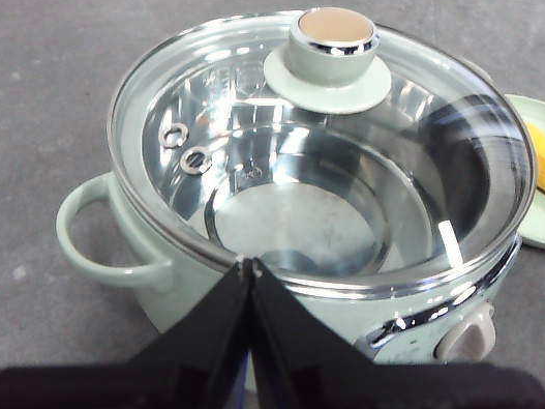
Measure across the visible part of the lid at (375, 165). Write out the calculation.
Real span ≈ 23.3 cm
Edges: (118, 95), (526, 206)
Span in pixels = sqrt((526 - 118)^2 + (206 - 95)^2) = 423 px
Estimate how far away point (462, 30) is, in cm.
65.5
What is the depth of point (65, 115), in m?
0.48
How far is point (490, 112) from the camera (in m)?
0.29
